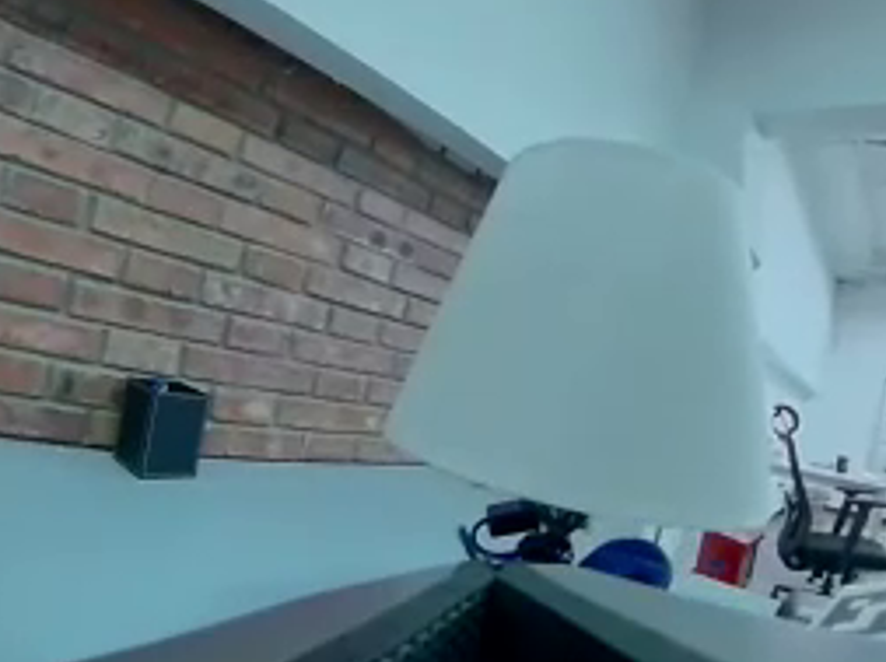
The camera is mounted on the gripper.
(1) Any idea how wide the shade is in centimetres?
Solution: 15.3 cm
